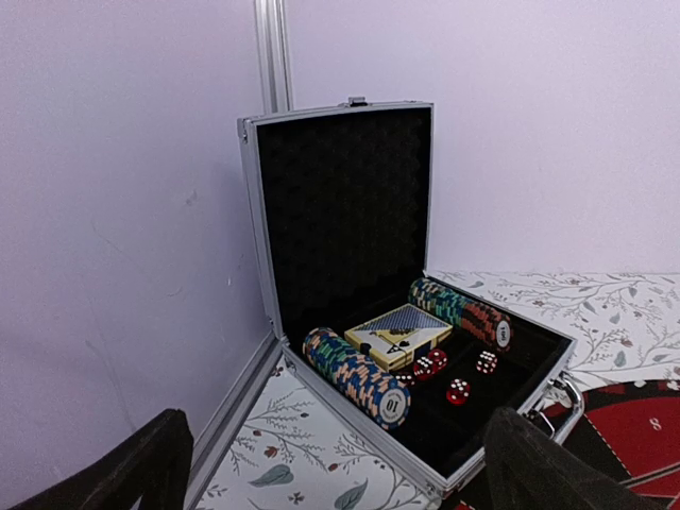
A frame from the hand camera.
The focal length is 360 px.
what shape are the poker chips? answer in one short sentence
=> they're round, flat discs.
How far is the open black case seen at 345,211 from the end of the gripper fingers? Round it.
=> 0.27 m
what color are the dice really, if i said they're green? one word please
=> red
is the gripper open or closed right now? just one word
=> open
